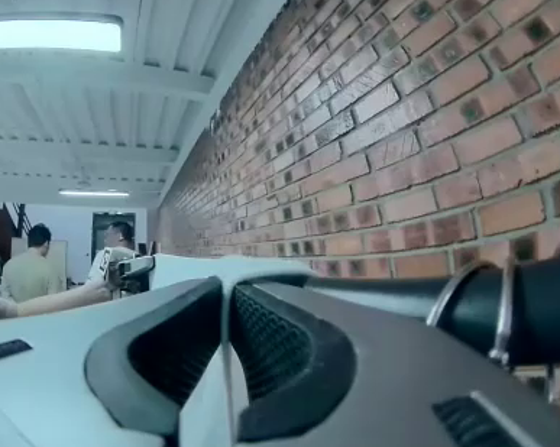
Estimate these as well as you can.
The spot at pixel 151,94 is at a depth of 140.0 cm.
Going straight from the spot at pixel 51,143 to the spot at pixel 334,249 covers 302.3 cm.
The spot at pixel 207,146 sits 137.5 cm from the camera.
